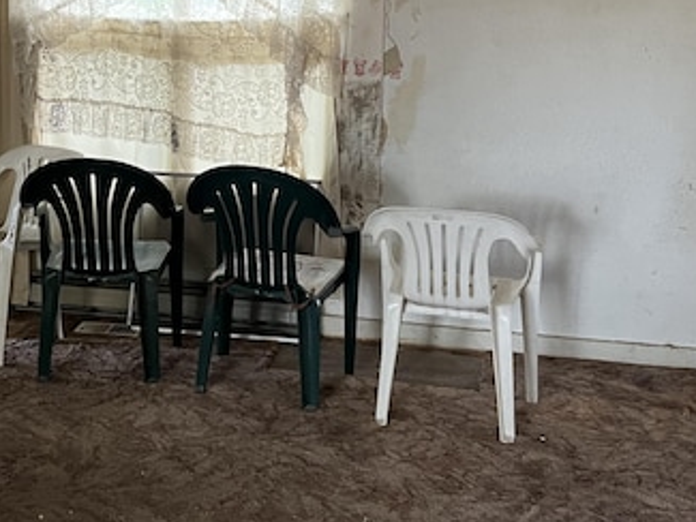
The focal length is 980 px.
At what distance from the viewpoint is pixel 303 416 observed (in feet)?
11.1

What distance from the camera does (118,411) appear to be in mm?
3310

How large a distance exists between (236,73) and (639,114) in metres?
1.58

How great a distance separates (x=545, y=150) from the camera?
394 centimetres

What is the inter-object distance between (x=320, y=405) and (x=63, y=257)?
106cm

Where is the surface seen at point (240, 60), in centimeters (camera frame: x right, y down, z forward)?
(-44, -82, 396)

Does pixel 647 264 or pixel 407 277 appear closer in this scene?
pixel 407 277

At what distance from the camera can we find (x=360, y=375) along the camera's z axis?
3.78 m

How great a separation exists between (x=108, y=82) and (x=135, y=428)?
5.21ft

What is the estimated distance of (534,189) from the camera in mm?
3981

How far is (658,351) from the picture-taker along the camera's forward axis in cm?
406

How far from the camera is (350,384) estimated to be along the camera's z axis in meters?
3.69

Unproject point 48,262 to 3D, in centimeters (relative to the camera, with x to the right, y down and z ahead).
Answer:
(-110, 1, 353)

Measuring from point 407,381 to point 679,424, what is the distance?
923 mm

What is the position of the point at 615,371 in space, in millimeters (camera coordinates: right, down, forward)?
(1020, 415, 3980)

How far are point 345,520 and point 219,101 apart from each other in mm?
1941

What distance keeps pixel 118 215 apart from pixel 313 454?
1085mm

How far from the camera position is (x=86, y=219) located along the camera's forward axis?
3426mm

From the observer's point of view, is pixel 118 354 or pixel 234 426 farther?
pixel 118 354

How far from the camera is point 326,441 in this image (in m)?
3.20

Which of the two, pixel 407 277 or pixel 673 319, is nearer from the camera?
pixel 407 277
